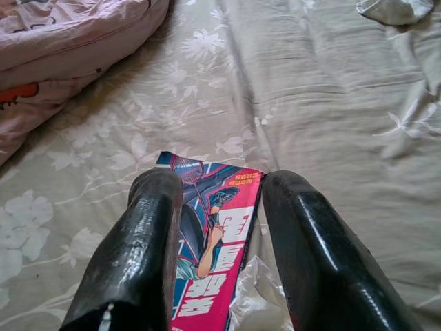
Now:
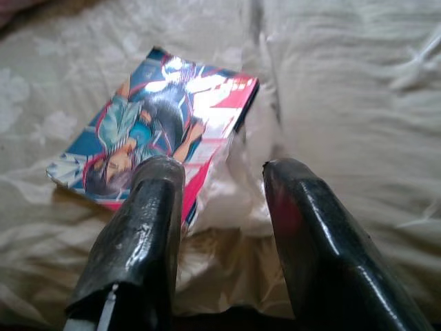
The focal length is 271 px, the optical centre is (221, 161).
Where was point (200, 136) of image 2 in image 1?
[220, 240]
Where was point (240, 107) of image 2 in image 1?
[251, 206]
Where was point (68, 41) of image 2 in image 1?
[80, 151]
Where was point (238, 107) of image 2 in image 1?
[249, 206]
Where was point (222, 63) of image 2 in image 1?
[226, 154]
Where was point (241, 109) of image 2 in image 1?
[253, 207]
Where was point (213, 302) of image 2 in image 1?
out of view
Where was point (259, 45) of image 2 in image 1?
[256, 133]
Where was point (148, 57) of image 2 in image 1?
[158, 162]
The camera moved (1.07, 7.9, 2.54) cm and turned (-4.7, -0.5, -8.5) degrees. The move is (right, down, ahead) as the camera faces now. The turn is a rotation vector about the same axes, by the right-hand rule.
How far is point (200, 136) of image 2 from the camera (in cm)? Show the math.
Same point in image 1: (220, 240)
Lens distortion: small
With the camera's turn undone = (220, 240) rotated by (4.7, 0.5, 8.5) degrees = (213, 216)
Disparity in y = 216 - 136 = 80 px
Pixels from centre = 216 - 161 = 55 px
Depth = (focal length · move down - pixels from centre · move ahead) / disparity = (271 · 7.9 - 55 · 2.54) / 80 = (2140.9 - 139.7) / 80 = 2001.2 / 80 = 25.0 cm
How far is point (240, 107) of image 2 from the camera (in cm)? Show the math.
Same point in image 1: (251, 206)
Lens distortion: small
With the camera's turn undone = (251, 206) rotated by (4.7, 0.5, 8.5) degrees = (248, 188)
Disparity in y = 188 - 107 = 81 px
Pixels from centre = 188 - 161 = 27 px
Depth = (focal length · move down - pixels from centre · move ahead) / disparity = (271 · 7.9 - 27 · 2.54) / 81 = (2140.9 - 68.58) / 81 = 2072.32 / 81 = 25.6 cm
